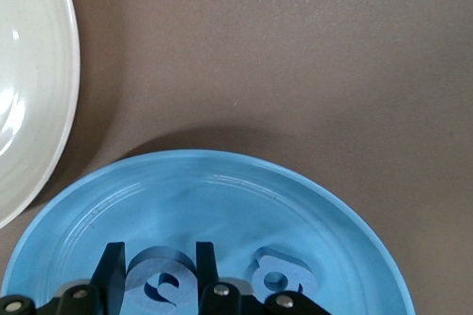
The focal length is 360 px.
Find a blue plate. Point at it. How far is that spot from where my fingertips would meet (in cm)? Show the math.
Where the fingertips would meet: pixel (159, 262), depth: about 16.4 cm
Blue plate: pixel (175, 199), depth: about 18.1 cm
Ahead = object depth - fingertip depth = 18.1 - 16.4 = 1.7 cm
Right of the fingertips: about 0.7 cm
Down from the fingertips: about -2.5 cm
Straight-line distance = sqrt(ahead^2 + right^2 + down^2) = sqrt(1.7^2 + 0.7^2 + (-2.5)^2) = 3.1 cm
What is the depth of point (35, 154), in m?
0.177
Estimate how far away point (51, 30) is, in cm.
16.7
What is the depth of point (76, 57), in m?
0.158
